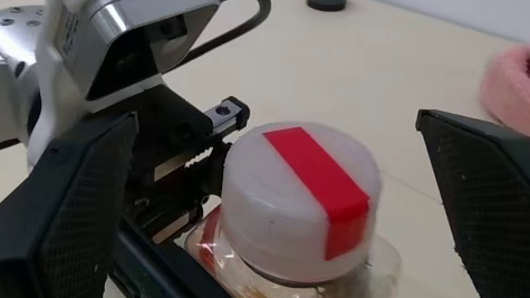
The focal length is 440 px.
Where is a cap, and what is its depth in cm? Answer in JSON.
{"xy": [301, 188], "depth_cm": 9.3}
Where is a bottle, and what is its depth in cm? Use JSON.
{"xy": [289, 243], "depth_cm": 9.1}
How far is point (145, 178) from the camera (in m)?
0.158
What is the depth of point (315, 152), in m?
0.102
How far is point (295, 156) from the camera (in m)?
0.101
